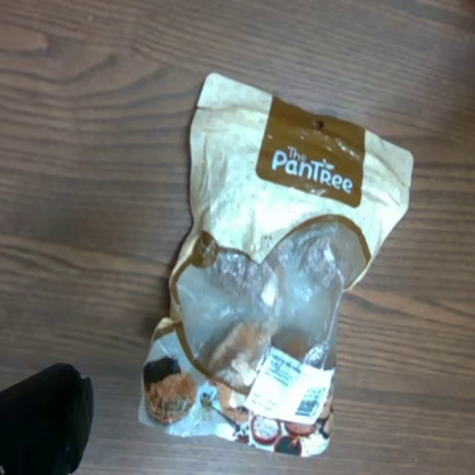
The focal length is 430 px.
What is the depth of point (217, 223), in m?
0.254
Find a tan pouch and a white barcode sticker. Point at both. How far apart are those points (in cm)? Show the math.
Tan pouch: pixel (301, 180), depth ≈ 26.2 cm
White barcode sticker: pixel (289, 391), depth ≈ 26.6 cm
Offset across the image ≈ 13.1 cm
Depth offset = 26.6 - 26.2 = 0.4 cm
Total distance = √(offset across the image² + depth offset²) = √(13.1² + 0.4²) = 13.1 cm
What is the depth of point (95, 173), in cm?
26.7
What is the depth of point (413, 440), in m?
0.327
